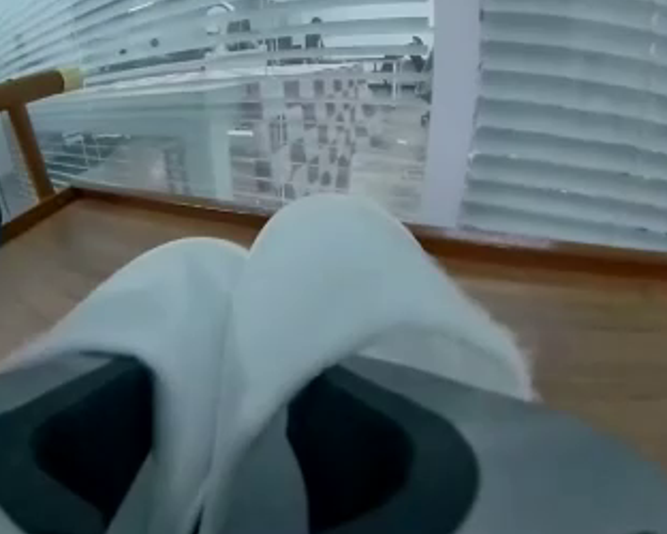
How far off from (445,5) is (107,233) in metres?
0.315

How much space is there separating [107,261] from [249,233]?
0.103 m

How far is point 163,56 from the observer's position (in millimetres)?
287

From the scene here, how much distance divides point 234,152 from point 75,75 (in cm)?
20.0

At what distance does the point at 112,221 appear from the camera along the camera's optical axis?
0.724 feet

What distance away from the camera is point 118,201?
0.786 ft

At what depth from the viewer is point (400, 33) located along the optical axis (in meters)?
0.229

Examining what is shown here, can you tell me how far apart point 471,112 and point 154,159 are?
381mm

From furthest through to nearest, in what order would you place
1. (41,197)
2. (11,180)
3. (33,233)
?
1. (11,180)
2. (41,197)
3. (33,233)

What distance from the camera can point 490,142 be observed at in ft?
0.845

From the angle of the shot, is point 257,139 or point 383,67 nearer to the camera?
point 383,67

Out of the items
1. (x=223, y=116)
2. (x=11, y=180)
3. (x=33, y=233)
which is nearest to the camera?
(x=33, y=233)

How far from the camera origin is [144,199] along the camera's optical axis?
9.22 inches

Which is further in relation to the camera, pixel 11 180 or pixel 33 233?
pixel 11 180

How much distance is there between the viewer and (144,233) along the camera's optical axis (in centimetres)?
21.3

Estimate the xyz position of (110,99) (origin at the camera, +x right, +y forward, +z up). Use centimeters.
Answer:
(-30.9, 33.8, 23.4)

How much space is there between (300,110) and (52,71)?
0.859ft

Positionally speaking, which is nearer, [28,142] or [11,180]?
[28,142]

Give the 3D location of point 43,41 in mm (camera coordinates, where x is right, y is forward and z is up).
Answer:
(-464, 300, 367)

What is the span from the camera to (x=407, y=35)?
22.9 cm

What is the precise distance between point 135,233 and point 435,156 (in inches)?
9.84

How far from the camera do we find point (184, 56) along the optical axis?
28.3 centimetres

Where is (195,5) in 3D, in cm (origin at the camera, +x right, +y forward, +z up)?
(-13.0, 24.6, 27.6)
